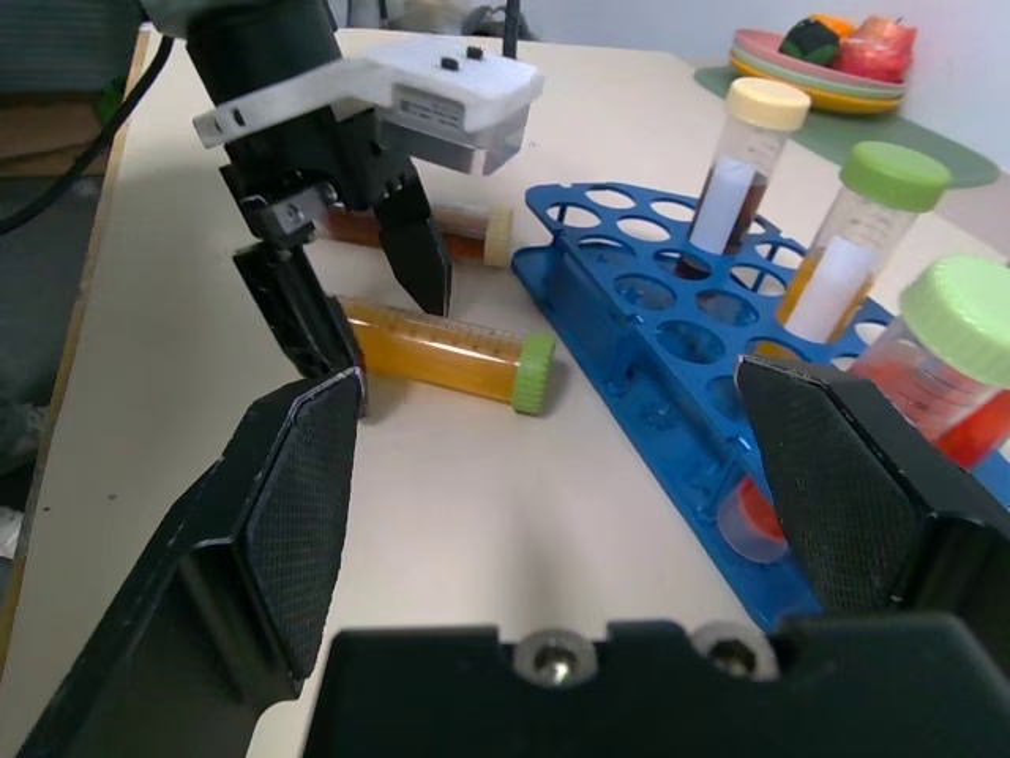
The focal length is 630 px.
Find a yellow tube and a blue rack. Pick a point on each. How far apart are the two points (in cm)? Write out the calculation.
Yellow tube: at (502, 367), depth ≈ 25.1 cm
Blue rack: at (657, 338), depth ≈ 24.5 cm
Offset across the image ≈ 6.1 cm
Depth offset = 25.1 - 24.5 = 0.6 cm
Straight-line distance = sqrt(offset across the image^2 + depth offset^2) = sqrt(6.1^2 + 0.6^2) = 6.1 cm
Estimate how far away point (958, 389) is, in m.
0.148
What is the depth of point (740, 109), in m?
0.261
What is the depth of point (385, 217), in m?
0.264
